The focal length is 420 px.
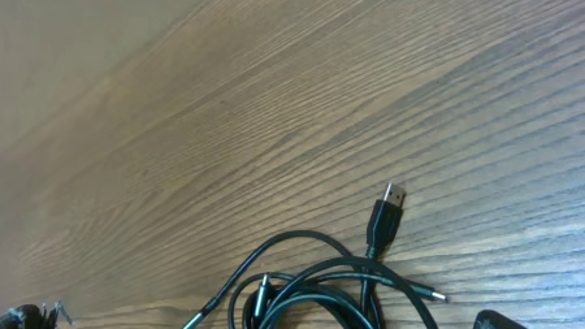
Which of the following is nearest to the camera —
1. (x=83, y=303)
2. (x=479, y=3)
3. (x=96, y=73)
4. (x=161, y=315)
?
(x=479, y=3)

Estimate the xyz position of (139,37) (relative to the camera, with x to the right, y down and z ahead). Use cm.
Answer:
(-21.8, -18.1, 59.1)

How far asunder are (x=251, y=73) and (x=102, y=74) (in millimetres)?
355

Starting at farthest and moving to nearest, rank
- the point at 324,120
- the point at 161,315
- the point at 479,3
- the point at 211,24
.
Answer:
1. the point at 211,24
2. the point at 161,315
3. the point at 324,120
4. the point at 479,3

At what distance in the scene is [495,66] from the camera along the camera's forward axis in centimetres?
26.9

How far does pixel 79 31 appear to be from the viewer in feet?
1.904

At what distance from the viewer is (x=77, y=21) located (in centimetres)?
56.4

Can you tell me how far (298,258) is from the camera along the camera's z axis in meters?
0.304

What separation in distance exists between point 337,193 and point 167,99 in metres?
0.290

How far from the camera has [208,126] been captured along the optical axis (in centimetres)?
43.1

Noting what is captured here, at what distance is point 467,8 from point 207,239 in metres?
0.270

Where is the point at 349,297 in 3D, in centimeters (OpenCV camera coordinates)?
(3.3, 7.8, 24.7)

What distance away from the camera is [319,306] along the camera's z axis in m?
0.280

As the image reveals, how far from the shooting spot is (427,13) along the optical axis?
31.6 centimetres

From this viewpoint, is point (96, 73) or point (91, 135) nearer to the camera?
point (91, 135)

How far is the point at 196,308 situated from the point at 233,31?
0.968 ft

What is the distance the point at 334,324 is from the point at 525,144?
154 mm

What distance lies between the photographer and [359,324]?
0.237 metres

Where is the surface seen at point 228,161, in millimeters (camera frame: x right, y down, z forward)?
(-60, -2, 391)

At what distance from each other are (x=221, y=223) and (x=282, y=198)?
0.067 meters

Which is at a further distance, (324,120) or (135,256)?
(135,256)

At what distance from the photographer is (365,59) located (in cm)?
33.5

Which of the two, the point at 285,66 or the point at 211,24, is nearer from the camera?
the point at 285,66
